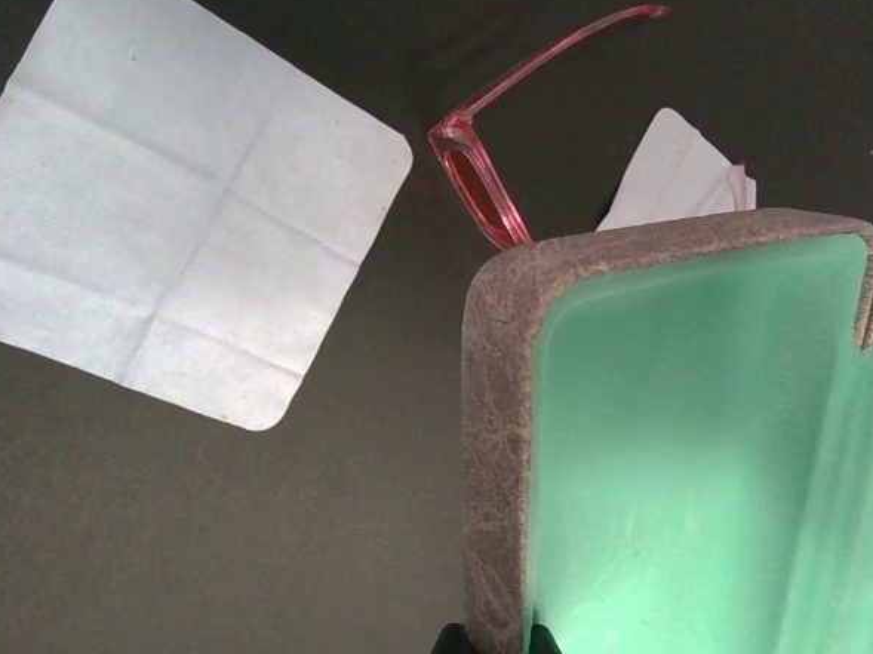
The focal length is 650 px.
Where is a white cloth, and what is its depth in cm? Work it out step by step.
Location: (147, 239)
Endpoints: (80, 367), (257, 45)
Size in the image = sqrt((257 - 80)^2 + (367 - 45)^2) = 367 px
Actual size: about 13.7 cm
Depth = focal length * actual size / size in the image = 650 * 13.7 / 367 = 24.3 cm
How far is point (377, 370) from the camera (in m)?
0.288
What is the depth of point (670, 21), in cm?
33.2
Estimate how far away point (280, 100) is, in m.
0.251
